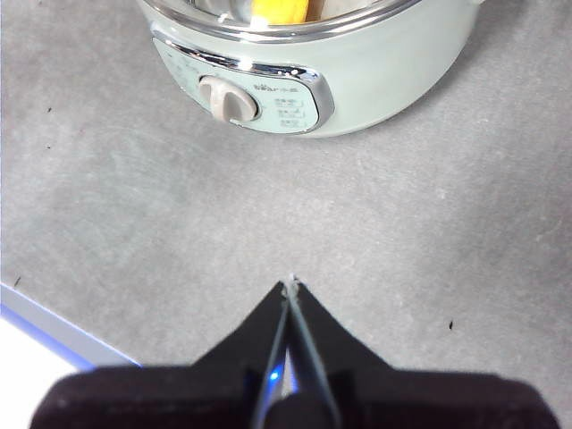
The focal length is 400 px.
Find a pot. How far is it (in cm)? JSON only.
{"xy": [393, 63], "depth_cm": 23.7}
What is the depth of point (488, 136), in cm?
31.3
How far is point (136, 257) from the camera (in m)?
0.334
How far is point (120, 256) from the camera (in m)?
0.337
